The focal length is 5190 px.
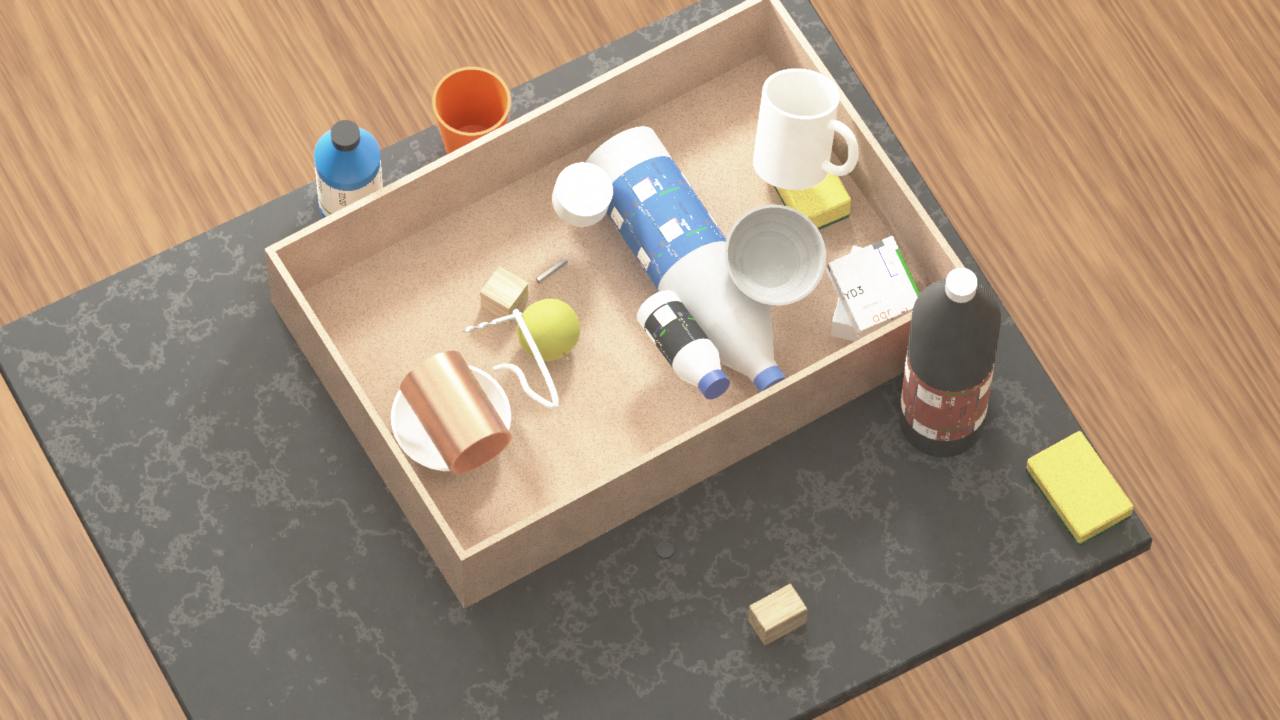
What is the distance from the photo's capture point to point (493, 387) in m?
5.281

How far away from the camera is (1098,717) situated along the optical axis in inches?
236.99

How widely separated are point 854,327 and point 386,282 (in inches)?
19.22

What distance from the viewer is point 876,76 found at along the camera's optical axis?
638.9 centimetres

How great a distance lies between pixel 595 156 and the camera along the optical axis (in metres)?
5.346

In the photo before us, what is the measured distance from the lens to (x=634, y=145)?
533.9 cm

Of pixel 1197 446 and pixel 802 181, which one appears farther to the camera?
pixel 1197 446

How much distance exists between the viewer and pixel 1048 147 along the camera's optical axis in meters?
6.347

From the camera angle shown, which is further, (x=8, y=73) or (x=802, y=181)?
(x=8, y=73)

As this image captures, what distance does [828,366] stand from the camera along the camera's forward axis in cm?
520.4

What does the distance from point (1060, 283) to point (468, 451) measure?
1254mm

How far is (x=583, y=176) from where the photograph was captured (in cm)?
530.9

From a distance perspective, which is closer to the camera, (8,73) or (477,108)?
(477,108)

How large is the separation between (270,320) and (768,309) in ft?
1.692

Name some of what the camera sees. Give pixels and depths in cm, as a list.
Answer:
- cube [503,293]: 532.1 cm
- bowl [775,254]: 529.4 cm

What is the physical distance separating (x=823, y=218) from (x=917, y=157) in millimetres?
980

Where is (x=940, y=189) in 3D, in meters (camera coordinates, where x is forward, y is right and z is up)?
(6.321, 0.366, 0.208)

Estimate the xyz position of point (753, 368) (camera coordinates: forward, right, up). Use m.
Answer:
(5.264, 0.115, -0.009)
